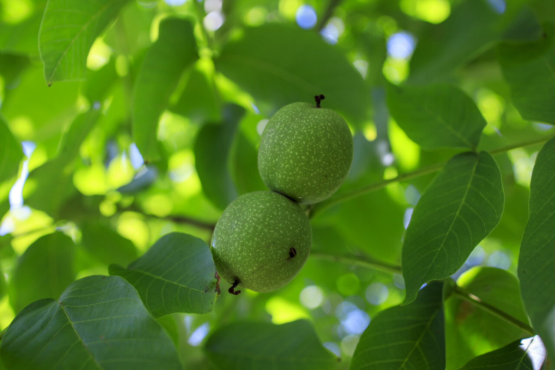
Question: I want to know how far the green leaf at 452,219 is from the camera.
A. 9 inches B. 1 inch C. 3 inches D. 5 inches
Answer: A. 9 inches

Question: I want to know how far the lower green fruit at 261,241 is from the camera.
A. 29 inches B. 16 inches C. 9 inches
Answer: C. 9 inches

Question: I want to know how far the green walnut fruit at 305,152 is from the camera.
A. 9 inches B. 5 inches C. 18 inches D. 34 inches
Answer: A. 9 inches

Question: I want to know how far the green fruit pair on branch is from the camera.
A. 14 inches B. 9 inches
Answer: B. 9 inches

